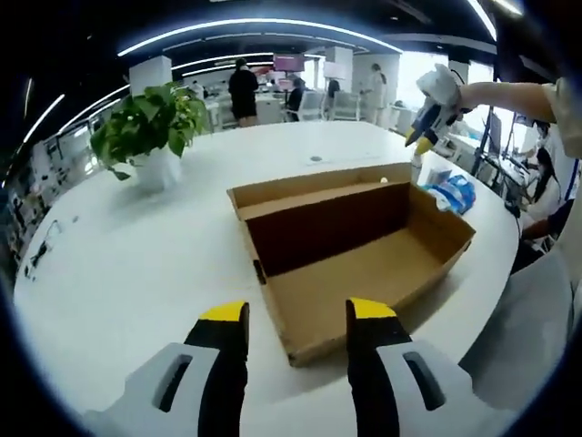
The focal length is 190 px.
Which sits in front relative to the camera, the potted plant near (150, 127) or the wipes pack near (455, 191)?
Should be the potted plant.
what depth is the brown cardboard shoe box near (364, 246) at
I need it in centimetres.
Approximately 30 centimetres.
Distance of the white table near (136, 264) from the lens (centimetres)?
I'd say 25 centimetres.
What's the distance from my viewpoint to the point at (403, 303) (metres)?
Somewhere near 0.16 metres.
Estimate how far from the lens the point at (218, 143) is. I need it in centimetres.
Depth: 75 centimetres.
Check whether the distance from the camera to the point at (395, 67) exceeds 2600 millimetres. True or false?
true
